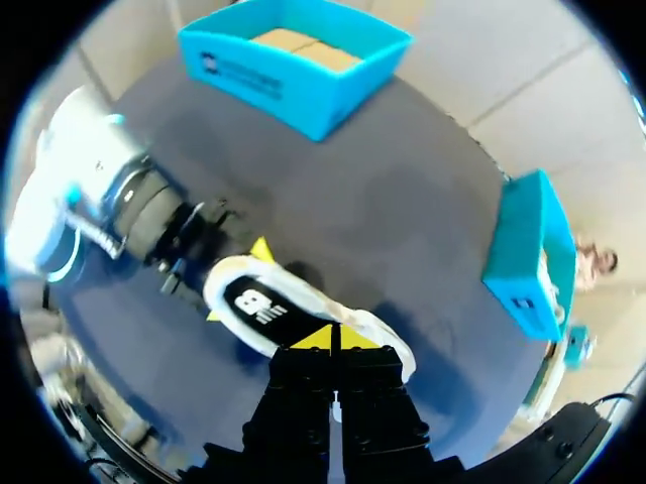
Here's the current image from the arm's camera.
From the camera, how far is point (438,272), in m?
0.342 metres
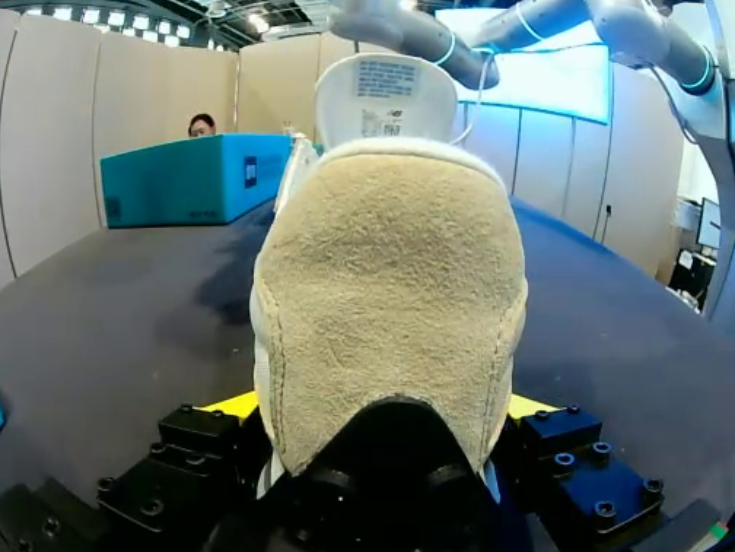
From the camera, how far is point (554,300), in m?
0.250 metres
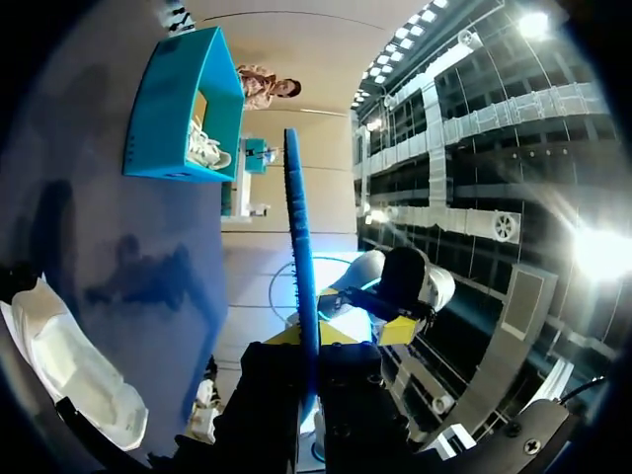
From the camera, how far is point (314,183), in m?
2.348 metres
